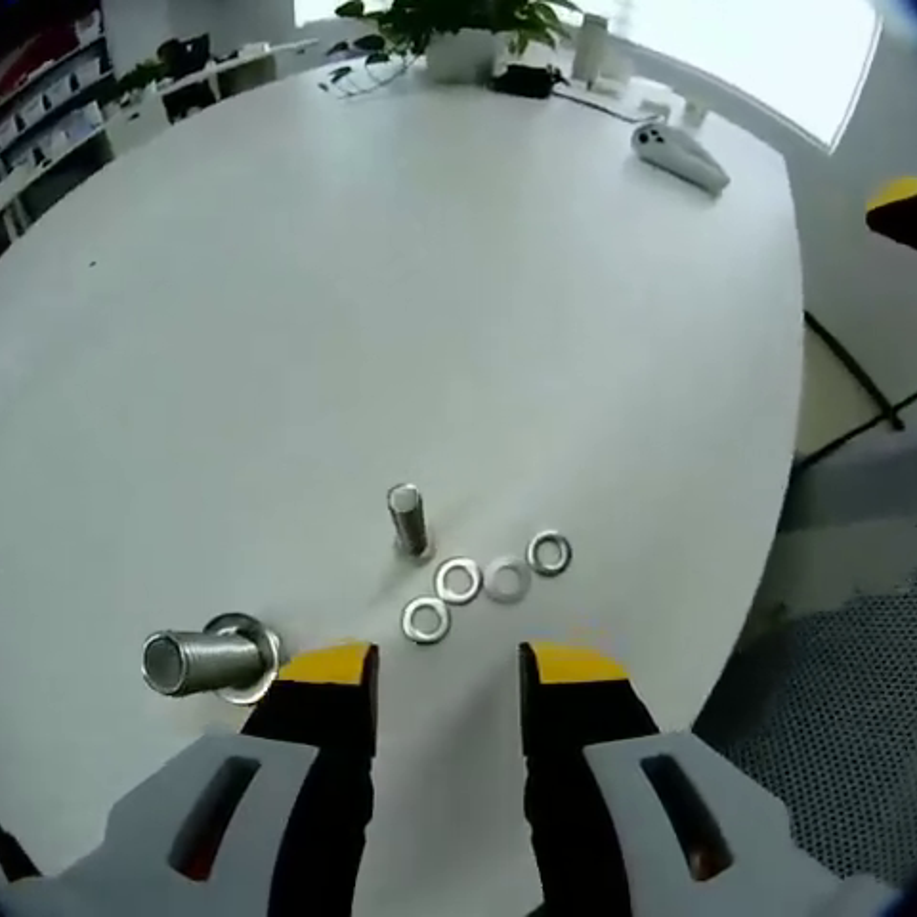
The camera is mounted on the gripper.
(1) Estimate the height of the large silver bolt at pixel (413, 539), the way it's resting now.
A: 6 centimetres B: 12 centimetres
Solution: A
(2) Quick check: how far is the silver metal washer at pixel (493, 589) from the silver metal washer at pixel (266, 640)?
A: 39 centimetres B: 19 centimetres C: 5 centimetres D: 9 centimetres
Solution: D
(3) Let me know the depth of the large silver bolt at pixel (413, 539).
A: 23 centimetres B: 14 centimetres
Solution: B
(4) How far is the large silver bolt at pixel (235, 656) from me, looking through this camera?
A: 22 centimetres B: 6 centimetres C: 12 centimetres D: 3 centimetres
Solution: C
